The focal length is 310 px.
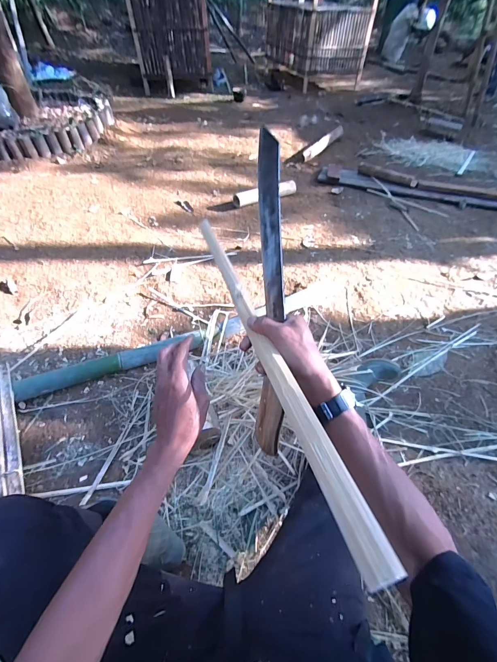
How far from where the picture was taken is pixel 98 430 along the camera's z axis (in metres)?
0.984

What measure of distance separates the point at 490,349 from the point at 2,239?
2.534 m

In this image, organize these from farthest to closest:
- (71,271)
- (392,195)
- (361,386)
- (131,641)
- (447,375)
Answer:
(392,195) > (71,271) > (447,375) > (361,386) > (131,641)

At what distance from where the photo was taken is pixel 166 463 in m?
0.359

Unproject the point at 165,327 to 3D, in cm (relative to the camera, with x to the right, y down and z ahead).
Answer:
(-35.9, -1.5, 135.4)

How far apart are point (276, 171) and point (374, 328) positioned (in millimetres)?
1071

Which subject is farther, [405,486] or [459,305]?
[459,305]

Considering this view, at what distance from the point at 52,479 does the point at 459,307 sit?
5.803ft

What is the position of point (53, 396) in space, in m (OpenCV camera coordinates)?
(-0.665, 0.225, 1.060)

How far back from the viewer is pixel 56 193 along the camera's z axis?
2.205 m

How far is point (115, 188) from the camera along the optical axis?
2.308 metres

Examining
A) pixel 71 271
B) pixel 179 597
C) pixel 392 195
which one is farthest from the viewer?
pixel 392 195

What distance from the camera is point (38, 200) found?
84.16 inches

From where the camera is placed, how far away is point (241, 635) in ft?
1.245

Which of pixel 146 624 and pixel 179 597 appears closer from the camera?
pixel 146 624

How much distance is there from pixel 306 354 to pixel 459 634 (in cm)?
25.8

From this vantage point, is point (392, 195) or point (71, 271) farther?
point (392, 195)

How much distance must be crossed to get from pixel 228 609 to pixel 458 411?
998 millimetres

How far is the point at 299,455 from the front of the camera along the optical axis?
0.870m

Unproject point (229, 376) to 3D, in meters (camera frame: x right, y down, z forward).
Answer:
(-0.062, 0.158, 1.051)

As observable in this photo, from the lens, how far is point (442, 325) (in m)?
1.374

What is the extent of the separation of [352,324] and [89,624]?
1.287 metres

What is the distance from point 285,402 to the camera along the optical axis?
1.023 ft
